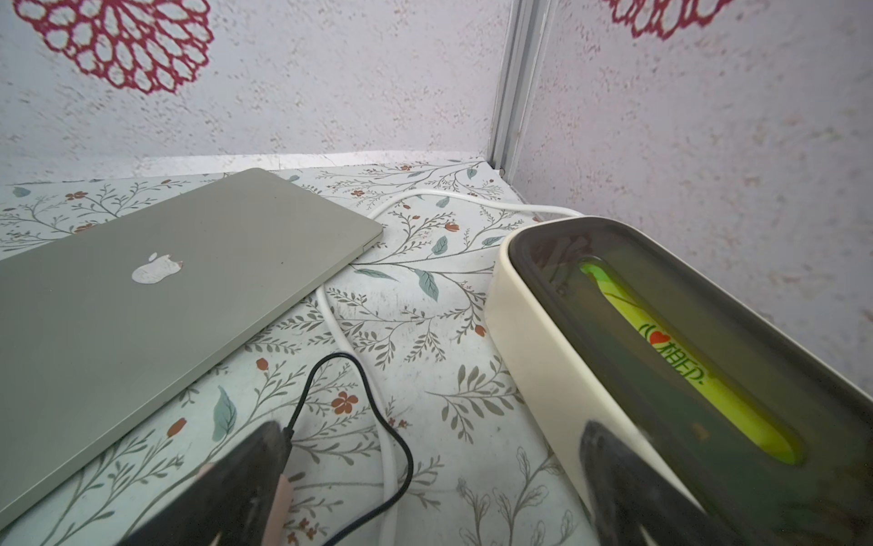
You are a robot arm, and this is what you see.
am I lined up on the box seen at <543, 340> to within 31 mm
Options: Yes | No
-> No
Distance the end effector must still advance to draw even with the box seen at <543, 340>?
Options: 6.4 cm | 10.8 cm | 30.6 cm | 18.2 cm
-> 6.4 cm
